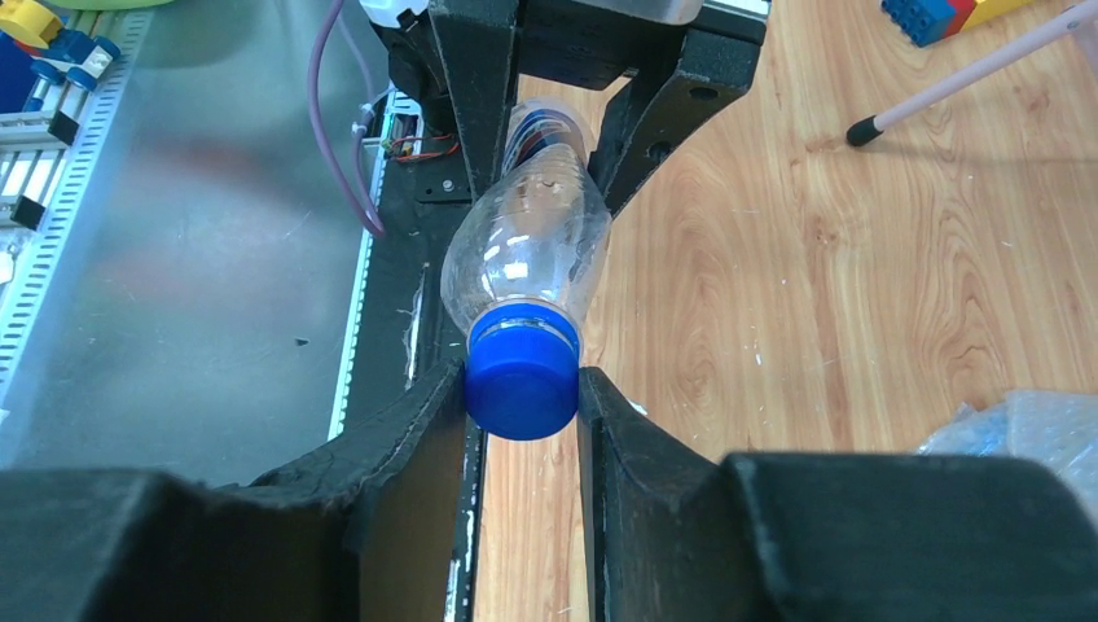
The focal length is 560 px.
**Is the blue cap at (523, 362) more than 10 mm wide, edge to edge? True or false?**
True

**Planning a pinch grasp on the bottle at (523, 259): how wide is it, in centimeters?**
Roughly 4.9 cm

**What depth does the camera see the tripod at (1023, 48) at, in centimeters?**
Roughly 36.5 cm

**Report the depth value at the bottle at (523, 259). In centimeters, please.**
Roughly 16.1 cm

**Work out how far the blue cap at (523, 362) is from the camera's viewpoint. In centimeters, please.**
Roughly 13.0 cm

